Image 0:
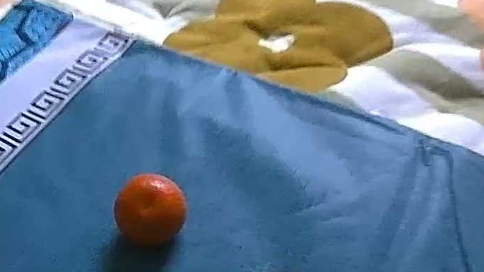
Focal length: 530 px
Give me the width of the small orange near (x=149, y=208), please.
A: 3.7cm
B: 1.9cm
A

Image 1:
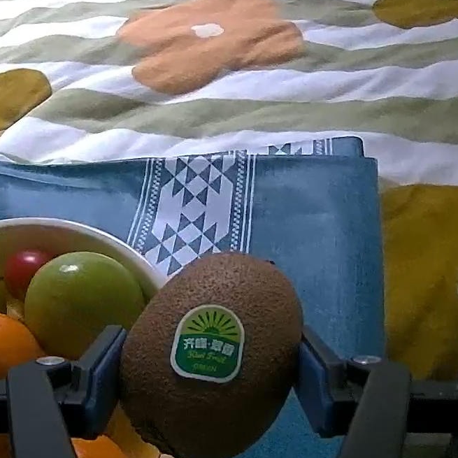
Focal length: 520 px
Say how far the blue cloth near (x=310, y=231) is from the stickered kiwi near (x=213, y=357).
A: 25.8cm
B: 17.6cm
B

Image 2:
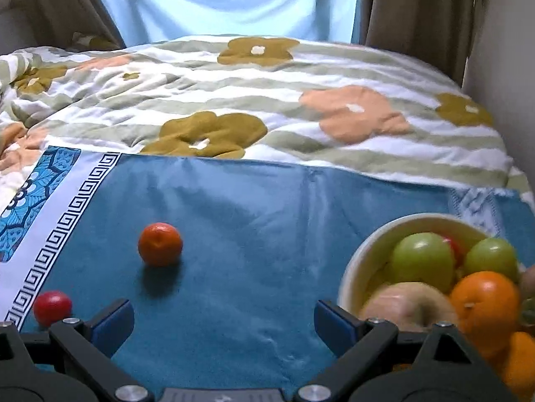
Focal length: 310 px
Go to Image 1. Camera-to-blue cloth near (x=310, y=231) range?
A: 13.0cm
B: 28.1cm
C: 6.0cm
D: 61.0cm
B

